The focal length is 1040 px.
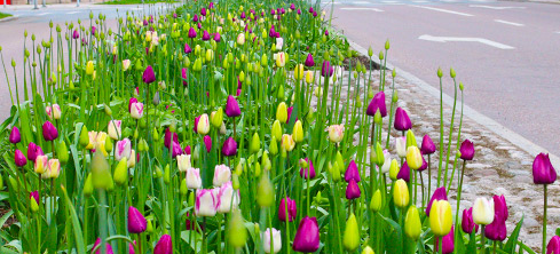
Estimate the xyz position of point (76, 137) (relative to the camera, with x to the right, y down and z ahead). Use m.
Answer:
(-0.70, 0.04, 3.56)

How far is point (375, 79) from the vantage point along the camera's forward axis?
9.84m

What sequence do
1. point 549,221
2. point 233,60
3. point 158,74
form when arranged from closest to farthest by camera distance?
point 549,221 → point 233,60 → point 158,74

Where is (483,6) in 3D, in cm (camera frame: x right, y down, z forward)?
(582, -346, 3030)

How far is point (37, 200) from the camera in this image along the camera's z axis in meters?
2.65

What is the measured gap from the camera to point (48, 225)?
2732mm

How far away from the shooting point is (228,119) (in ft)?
13.3

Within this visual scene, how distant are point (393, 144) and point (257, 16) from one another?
4.95m

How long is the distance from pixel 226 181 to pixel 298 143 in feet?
1.49

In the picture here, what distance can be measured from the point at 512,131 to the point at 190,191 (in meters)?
4.60

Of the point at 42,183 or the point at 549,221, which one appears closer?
the point at 42,183

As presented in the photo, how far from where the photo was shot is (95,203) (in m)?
2.61

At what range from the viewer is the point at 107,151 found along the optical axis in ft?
8.52

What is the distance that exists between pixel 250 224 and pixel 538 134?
4.96m

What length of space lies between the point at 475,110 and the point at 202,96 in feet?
12.7

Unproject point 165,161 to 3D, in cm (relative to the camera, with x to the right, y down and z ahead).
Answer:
(-36, 11, 327)

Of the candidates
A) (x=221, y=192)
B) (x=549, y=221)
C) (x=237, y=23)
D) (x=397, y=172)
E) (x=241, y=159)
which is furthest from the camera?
(x=237, y=23)

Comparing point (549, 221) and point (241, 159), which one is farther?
point (549, 221)

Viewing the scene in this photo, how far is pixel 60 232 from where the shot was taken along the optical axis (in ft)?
9.60

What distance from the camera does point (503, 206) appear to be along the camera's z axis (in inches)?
83.5

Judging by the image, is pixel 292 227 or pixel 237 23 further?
pixel 237 23

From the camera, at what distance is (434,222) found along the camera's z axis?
1634 millimetres

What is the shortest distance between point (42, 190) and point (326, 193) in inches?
37.7
